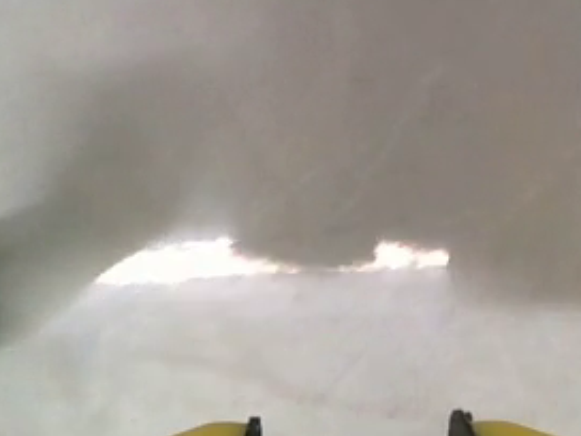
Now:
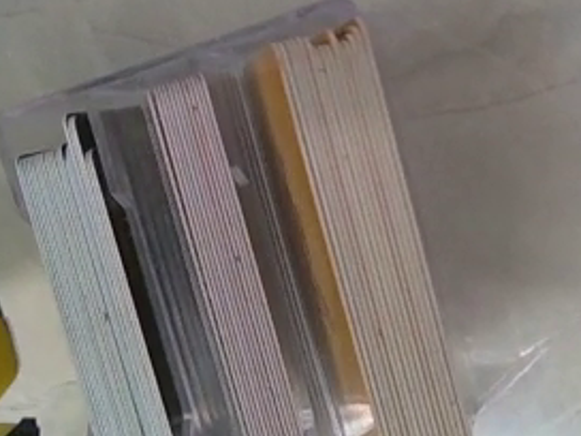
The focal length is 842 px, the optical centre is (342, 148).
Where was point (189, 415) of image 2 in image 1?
out of view
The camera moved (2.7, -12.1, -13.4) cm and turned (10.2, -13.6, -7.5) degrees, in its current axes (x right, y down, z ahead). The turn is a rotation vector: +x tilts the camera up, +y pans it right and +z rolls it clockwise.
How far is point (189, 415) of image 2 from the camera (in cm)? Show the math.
Same point in image 1: out of view, so can't triangulate
Depth by eye ≈ 17.8 cm
